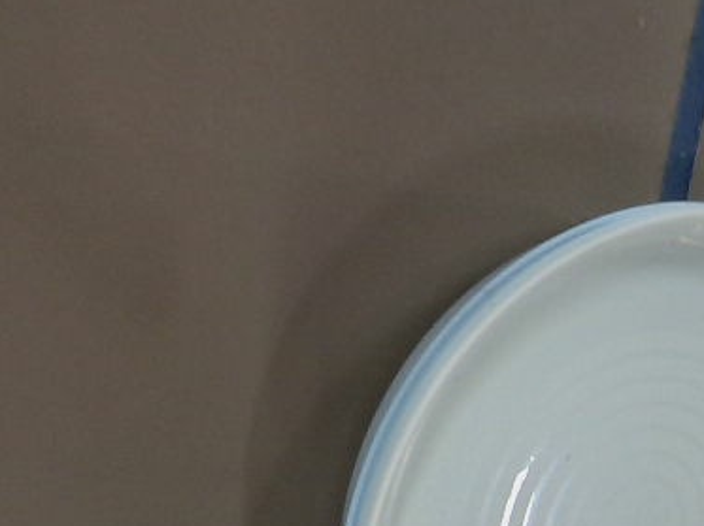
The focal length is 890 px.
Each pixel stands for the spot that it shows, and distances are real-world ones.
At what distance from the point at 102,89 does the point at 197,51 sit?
2.2 cm

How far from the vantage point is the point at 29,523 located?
197mm

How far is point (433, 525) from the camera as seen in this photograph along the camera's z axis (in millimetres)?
225

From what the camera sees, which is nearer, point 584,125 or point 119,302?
point 119,302

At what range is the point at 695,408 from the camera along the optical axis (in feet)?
0.823

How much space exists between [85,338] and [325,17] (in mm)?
91

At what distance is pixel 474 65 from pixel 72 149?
9.9 cm

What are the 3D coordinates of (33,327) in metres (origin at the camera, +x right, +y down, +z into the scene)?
(-0.069, 0.014, 0.191)

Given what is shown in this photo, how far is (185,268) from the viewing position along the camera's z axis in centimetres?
20.2

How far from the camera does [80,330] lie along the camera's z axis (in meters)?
0.195

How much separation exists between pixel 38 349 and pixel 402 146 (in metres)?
0.097

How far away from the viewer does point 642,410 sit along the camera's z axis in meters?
0.244

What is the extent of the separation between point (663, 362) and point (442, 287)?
0.221ft

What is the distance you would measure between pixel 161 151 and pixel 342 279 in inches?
2.09

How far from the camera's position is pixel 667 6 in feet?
0.784

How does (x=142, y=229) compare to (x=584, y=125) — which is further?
(x=584, y=125)

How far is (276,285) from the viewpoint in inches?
8.28

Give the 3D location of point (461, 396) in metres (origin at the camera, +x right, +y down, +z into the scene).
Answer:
(0.027, 0.033, 0.221)

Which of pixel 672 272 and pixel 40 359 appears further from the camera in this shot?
pixel 672 272

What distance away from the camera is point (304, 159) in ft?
0.684

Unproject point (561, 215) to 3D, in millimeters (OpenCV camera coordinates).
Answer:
(55, -12, 237)
